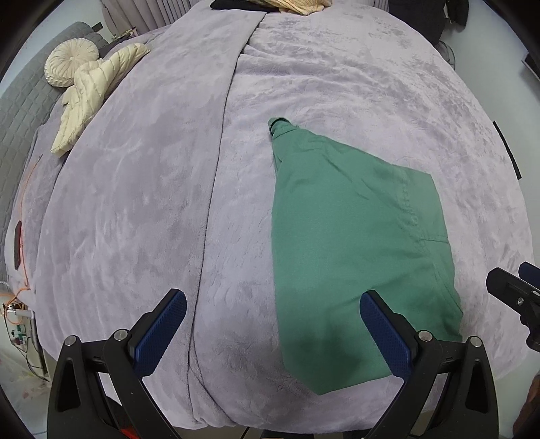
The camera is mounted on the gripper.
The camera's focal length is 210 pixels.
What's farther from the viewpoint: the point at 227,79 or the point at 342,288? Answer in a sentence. Comparing how far the point at 227,79 and the point at 342,288 are from the camera, the farther is the point at 227,79.
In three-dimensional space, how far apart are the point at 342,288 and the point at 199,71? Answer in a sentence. The distance from the point at 342,288 to the point at 199,71 is 56.4 cm.
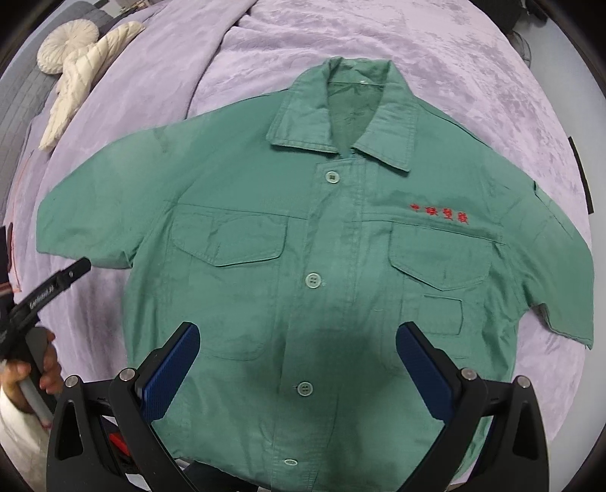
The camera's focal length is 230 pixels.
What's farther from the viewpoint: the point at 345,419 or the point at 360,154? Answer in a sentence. Comparing how far the point at 345,419 and the point at 360,154 are from the camera, the farther is the point at 360,154.
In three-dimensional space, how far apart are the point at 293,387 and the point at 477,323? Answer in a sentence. The distance from the point at 293,387 to the point at 477,323 is 22.1 cm.
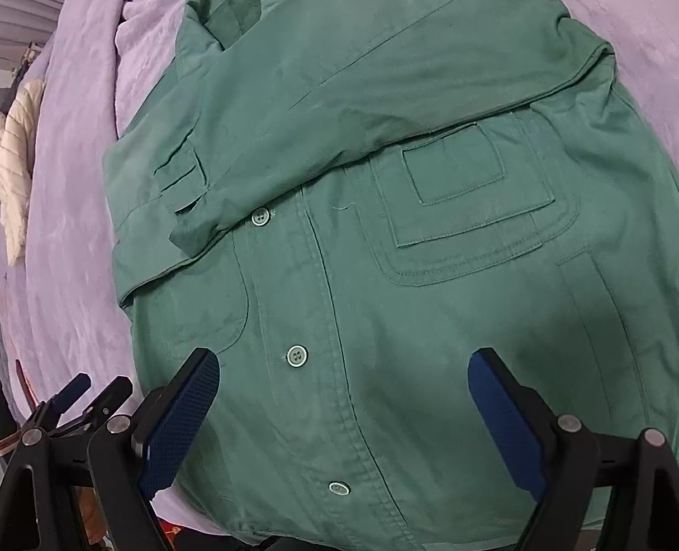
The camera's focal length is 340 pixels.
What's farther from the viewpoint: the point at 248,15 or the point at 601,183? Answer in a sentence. Comparing how far the point at 248,15 and the point at 601,183 are from the camera, the farther is the point at 248,15.
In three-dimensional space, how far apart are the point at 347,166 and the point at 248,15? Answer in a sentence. The distance from the point at 347,166 to the point at 248,15 is 21.0 cm.
